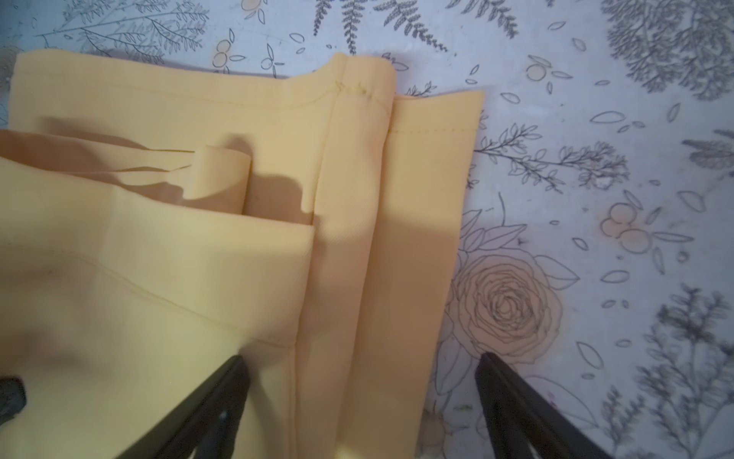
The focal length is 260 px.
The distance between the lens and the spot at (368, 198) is 10.3cm.
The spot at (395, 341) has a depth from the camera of 10.2cm.
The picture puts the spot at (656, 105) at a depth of 9.9cm.
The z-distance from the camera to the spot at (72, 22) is 18.4cm.
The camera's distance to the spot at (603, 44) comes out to 10.6cm.
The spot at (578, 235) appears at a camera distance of 9.8cm.
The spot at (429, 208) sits 10.6cm from the camera.
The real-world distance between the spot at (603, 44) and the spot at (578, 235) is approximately 7.6cm.
